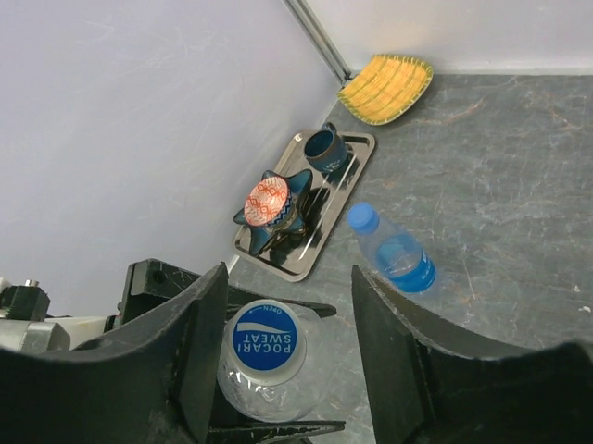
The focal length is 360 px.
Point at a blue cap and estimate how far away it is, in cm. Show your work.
Position in the image: (363, 217)
Endpoints: (352, 207), (375, 230)
Apparent size = √((375 - 352)² + (230 - 207)²) = 33 px
True size ≈ 3.6 cm
Depth = focal length · true size / apparent size = 360 · 3.6 / 33 = 39.3 cm
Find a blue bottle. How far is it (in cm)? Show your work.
Position in the image: (387, 245)
Endpoints: (374, 266), (407, 232)
Apparent size = √((407 - 374)² + (266 - 232)²) = 47 px
True size ≈ 6.0 cm
Depth = focal length · true size / apparent size = 360 · 6.0 / 47 = 46.0 cm
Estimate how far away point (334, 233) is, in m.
0.703
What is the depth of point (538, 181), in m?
0.524
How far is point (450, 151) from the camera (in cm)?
63.5
